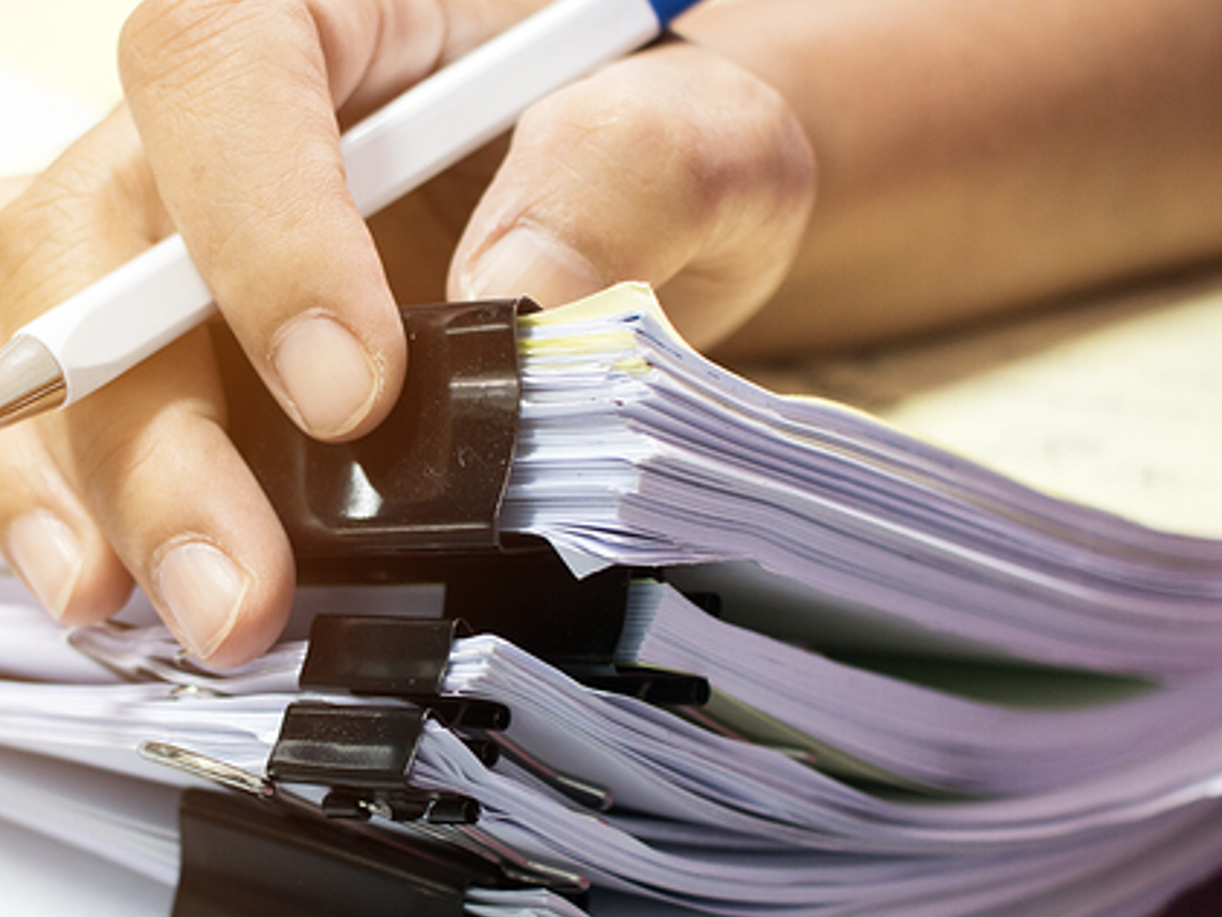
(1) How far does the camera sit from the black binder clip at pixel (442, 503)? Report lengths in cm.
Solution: 29.8
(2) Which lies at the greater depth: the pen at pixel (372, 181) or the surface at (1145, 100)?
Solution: surface at (1145, 100)
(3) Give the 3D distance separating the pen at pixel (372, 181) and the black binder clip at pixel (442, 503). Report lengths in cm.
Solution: 5.8
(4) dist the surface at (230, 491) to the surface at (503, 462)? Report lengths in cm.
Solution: 3.7
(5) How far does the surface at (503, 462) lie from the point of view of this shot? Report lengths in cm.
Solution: 29.5
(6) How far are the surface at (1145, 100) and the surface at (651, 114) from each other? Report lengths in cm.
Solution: 15.8
